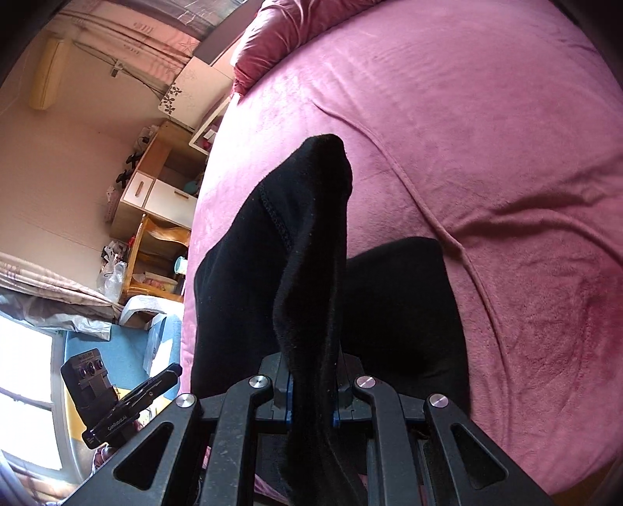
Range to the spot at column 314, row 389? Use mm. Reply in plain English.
The spot at column 314, row 389 sits 84 millimetres from the camera.
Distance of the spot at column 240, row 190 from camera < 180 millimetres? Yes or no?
no
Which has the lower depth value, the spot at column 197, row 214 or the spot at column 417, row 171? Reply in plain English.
Between the spot at column 197, row 214 and the spot at column 417, row 171, the one more in the foreground is the spot at column 417, row 171.
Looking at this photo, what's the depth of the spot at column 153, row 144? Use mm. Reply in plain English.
The photo places the spot at column 153, row 144 at a depth of 1476 millimetres.
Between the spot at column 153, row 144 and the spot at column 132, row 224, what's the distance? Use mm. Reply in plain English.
From the spot at column 153, row 144 to the spot at column 132, row 224 it is 758 millimetres.
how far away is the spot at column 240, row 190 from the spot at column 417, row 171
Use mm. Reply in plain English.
Measured point to point, the spot at column 417, row 171 and the spot at column 240, row 190 are 339 millimetres apart.
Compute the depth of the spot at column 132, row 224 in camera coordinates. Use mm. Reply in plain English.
Looking through the camera, the spot at column 132, row 224 is about 1310 millimetres away.
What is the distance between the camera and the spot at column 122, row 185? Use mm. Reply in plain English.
As far as I can tell, the spot at column 122, row 185 is 1456 millimetres from the camera.
